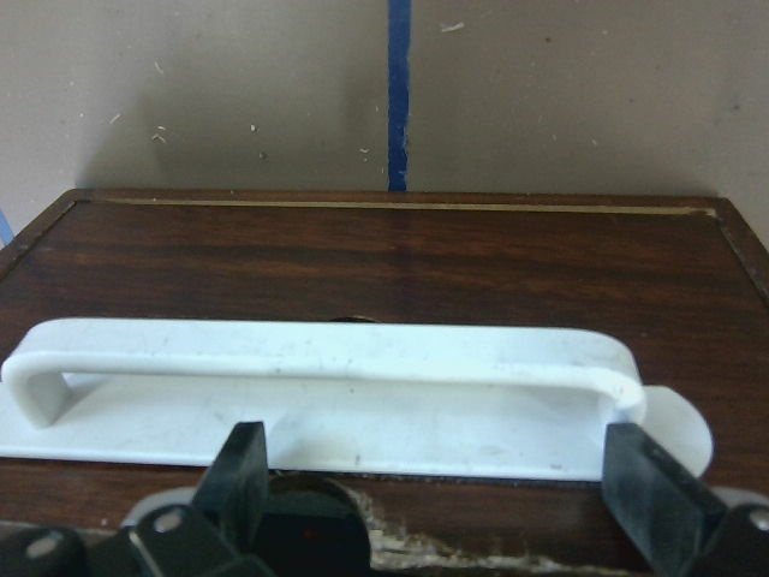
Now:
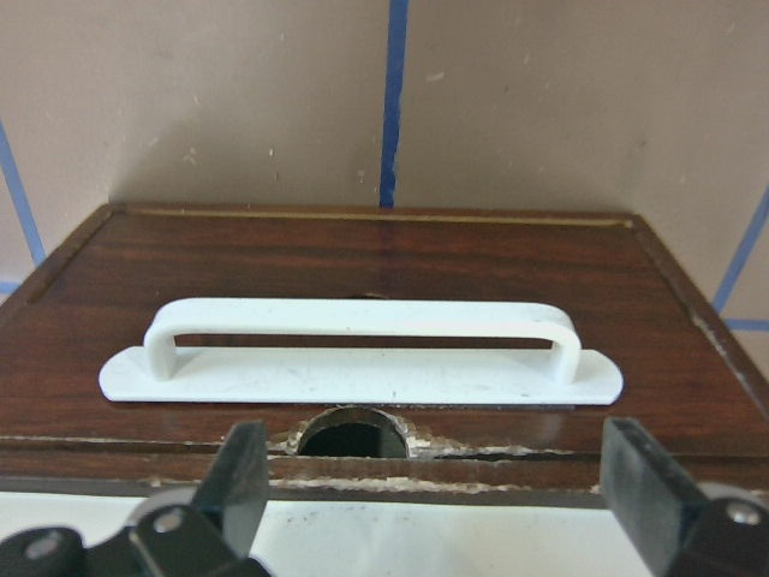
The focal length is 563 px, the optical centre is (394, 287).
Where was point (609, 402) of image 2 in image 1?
hidden
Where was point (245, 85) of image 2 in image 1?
[214, 44]
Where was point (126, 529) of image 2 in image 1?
on the gripper
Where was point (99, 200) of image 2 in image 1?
[64, 185]
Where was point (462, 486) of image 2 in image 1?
out of view
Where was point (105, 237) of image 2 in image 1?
[59, 235]
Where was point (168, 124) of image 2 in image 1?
[129, 96]
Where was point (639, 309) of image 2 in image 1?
[725, 344]
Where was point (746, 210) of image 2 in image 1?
out of view
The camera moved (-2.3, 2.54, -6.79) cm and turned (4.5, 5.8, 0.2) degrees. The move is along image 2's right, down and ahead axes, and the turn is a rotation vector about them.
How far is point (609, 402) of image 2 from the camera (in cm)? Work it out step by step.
Same point in image 1: hidden, so can't triangulate
Estimated depth ≈ 22.0 cm
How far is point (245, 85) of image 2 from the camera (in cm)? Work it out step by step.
Same point in image 1: (214, 44)
Lens distortion: small
Corrected for the turn = (214, 44) rotated by (-4.5, -5.8, -0.2) degrees = (155, 88)
Parallax in x = 155 - 245 = -90 px
Pixels from centre = 155 - 394 = -239 px
Depth = (focal length * move right - pixels from centre * move ahead) / parallax = (563 * (-2.3) - (-239) * (-6.79)) / (-90) = (-1294.9 - 1622.81) / (-90) = -2917.71 / (-90) = 32.4 cm
